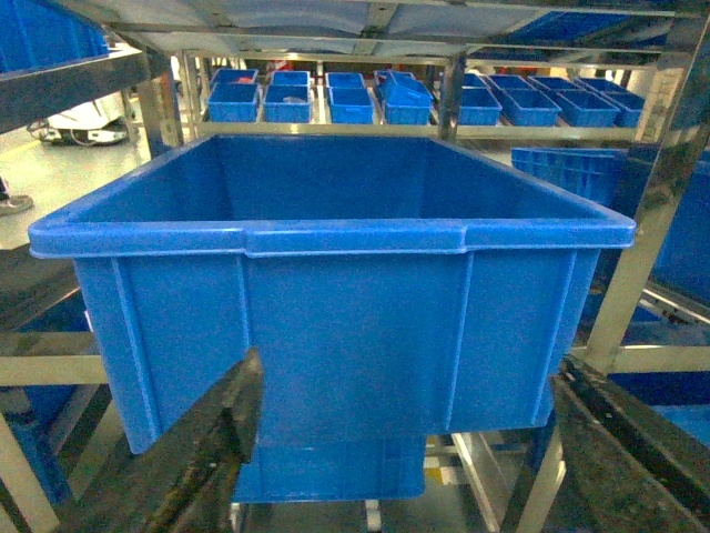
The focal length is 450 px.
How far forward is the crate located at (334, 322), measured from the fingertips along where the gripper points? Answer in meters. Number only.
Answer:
0.150
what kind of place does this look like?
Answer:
it looks like a warehouse or industrial space with metal framing and lots of bins.
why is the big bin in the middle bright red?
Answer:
it's not red, it's blue
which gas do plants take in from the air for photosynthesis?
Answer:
carbon dioxide
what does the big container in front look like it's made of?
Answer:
plastic
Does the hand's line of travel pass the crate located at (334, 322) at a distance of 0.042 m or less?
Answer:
no
